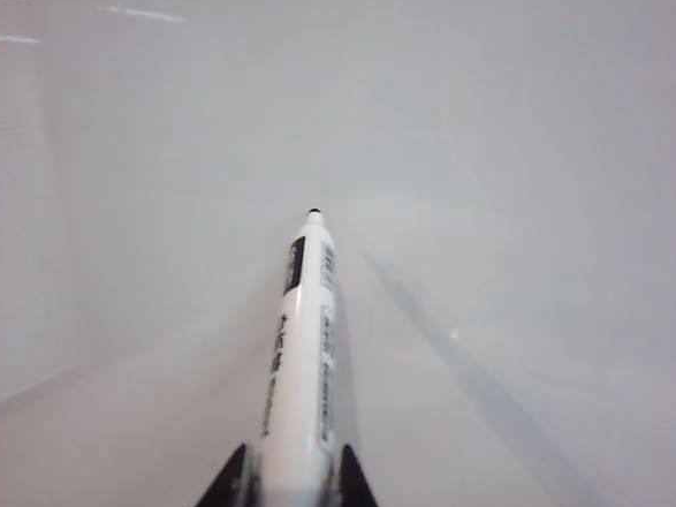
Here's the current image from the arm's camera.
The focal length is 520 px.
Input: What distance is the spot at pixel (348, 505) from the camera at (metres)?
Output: 0.080 metres
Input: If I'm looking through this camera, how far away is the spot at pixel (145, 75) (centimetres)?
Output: 22.9 centimetres
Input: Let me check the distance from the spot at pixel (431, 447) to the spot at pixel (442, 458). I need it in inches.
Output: 0.2 inches
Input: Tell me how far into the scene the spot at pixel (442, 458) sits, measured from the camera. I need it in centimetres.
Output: 20.5 centimetres
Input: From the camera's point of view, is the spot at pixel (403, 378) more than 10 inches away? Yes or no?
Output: no
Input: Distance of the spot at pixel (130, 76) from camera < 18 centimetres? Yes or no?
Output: no
